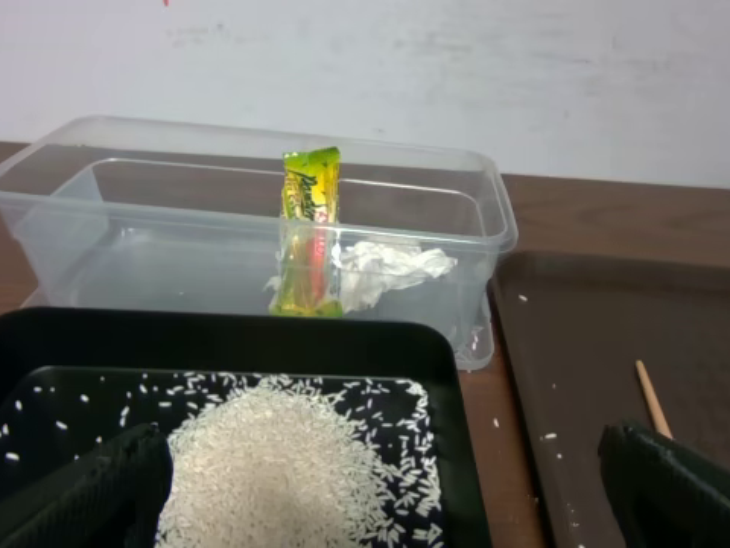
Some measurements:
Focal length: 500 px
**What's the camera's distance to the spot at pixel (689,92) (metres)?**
0.554 metres

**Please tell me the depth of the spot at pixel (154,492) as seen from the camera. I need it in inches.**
3.6 inches

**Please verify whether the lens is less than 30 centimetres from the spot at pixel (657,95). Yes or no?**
no

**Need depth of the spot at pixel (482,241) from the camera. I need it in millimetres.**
274 millimetres

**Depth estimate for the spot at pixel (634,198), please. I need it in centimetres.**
58.1 centimetres

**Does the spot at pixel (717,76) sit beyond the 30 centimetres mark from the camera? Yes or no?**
yes

